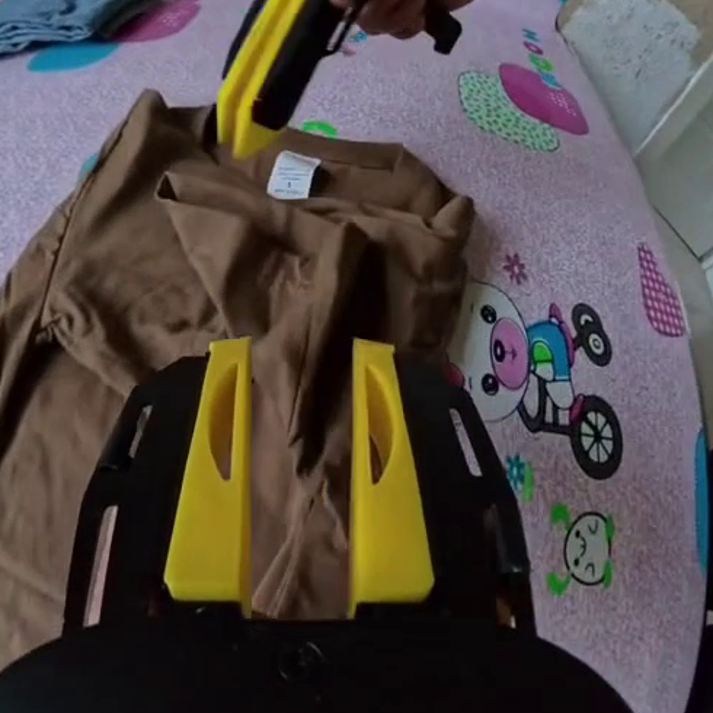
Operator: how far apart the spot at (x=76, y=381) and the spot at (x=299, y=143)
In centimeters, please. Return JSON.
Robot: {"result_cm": 22.6}
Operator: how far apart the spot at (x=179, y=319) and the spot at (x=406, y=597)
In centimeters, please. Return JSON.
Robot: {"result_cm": 19.8}
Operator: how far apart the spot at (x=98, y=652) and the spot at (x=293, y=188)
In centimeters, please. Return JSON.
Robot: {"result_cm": 26.8}
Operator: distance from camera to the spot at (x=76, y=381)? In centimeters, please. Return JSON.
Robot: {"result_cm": 19.8}
